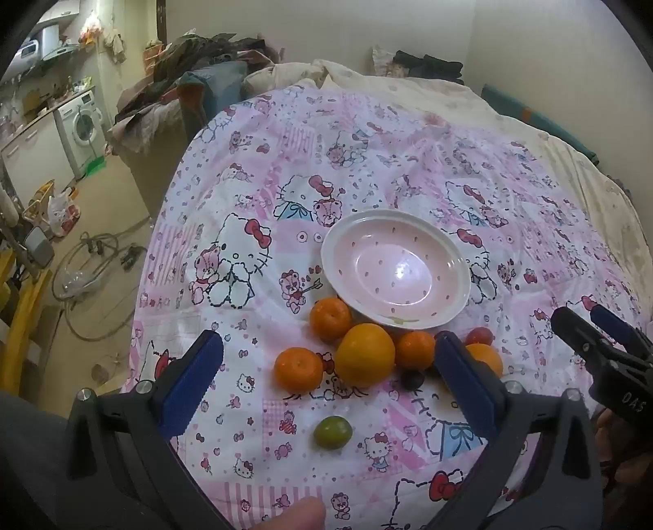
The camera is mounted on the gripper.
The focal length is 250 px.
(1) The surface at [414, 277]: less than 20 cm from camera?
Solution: No
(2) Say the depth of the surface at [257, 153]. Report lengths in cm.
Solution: Approx. 44.6 cm
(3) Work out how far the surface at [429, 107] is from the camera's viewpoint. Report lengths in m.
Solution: Approx. 0.898 m
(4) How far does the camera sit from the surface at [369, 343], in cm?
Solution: Approx. 20.6 cm
